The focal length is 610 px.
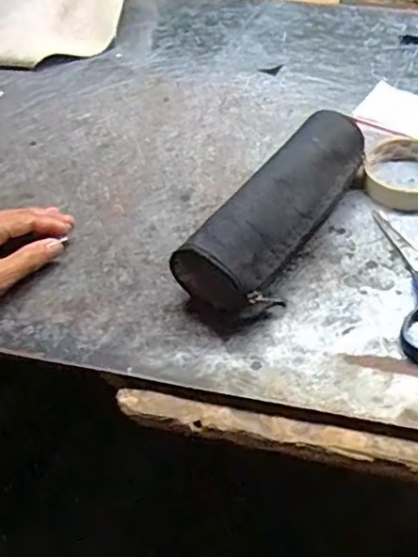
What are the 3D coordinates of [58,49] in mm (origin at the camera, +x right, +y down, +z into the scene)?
(-191, -295, 779)

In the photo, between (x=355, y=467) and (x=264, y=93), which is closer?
(x=355, y=467)

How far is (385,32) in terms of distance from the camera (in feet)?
2.48

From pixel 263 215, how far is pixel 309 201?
5.0 centimetres

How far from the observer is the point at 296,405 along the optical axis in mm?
426

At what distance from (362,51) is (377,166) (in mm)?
233

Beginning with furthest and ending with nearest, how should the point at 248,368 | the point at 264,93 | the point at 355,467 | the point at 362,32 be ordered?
the point at 362,32 → the point at 264,93 → the point at 248,368 → the point at 355,467

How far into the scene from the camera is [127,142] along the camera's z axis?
65.4 centimetres

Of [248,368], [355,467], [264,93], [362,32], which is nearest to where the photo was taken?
[355,467]

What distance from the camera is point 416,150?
1.892 feet

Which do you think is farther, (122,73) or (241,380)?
(122,73)

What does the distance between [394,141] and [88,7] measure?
47.0 cm

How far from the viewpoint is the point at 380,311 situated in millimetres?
470

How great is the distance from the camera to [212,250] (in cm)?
44.6

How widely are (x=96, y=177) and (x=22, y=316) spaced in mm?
175

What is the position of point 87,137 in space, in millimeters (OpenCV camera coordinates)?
(-131, -154, 665)

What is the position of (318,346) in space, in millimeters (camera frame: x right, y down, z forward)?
(83, 50, 456)

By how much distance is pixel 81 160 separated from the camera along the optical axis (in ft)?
2.11

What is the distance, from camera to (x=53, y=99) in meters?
0.72

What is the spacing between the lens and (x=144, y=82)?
2.393 feet

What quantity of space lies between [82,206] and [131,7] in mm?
423

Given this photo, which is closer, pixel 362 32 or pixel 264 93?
pixel 264 93

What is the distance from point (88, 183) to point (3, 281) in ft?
0.51
